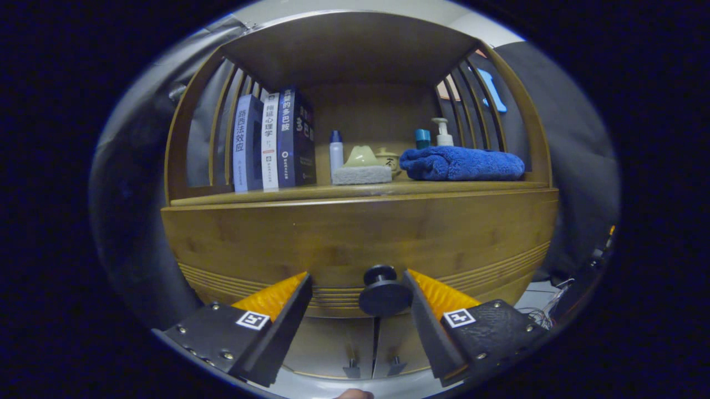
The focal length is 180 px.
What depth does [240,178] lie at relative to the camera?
0.978 feet

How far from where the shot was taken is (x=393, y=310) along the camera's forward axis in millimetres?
114

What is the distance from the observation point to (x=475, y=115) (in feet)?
1.048

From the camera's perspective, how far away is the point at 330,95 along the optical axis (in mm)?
445

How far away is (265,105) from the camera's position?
296mm

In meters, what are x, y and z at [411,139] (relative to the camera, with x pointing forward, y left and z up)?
(0.480, -0.155, 0.224)

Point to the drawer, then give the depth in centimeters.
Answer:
(360, 244), 13.6 centimeters

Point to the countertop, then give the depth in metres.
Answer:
(355,191), 0.141 metres

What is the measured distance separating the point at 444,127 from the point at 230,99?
1.704 ft

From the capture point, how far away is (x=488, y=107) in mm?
263

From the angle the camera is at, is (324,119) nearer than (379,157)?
No

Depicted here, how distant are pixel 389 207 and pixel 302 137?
31.9 cm

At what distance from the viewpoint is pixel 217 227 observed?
0.131m

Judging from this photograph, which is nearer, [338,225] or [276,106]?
[338,225]

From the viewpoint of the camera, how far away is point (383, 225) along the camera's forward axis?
13.4 centimetres

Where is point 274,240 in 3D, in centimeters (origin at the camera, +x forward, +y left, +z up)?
(13.4, 6.7, -3.1)

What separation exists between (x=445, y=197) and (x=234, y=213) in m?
0.174

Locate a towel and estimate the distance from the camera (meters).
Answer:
(462,164), 0.191 meters
